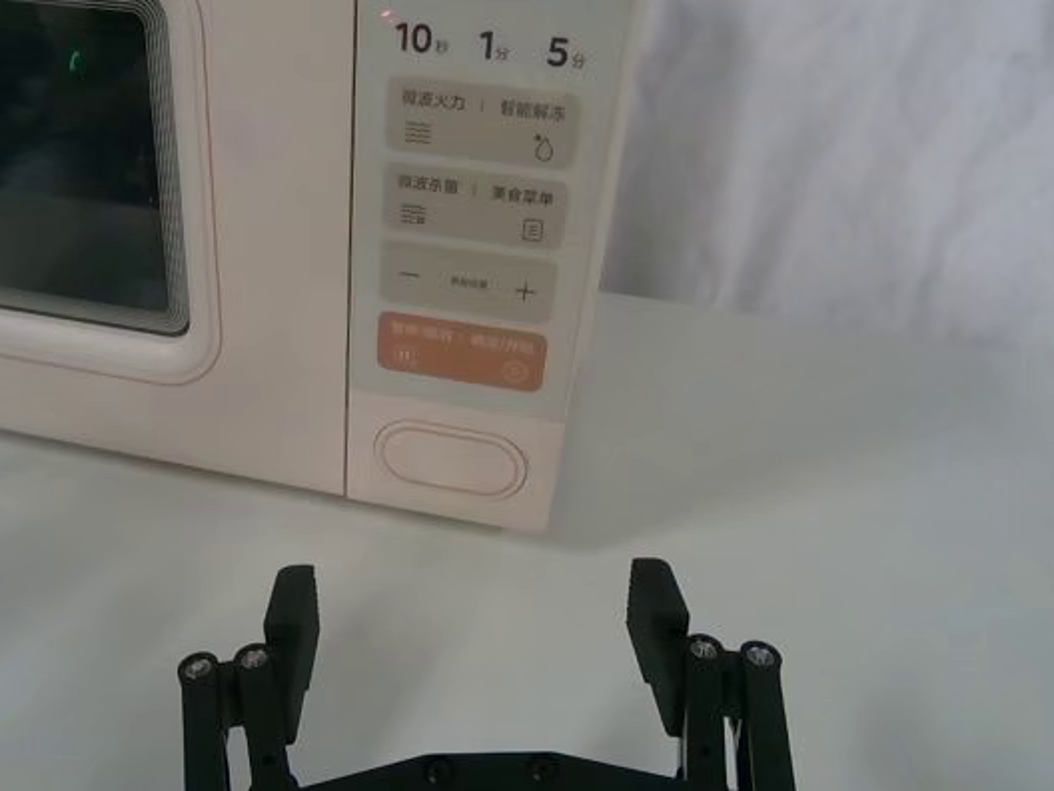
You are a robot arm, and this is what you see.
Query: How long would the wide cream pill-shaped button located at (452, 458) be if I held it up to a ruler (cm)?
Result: 6 cm
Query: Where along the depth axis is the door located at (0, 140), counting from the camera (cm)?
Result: 28 cm
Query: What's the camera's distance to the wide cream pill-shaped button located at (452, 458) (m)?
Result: 0.29 m
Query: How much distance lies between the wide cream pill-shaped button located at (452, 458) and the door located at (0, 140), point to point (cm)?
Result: 20 cm
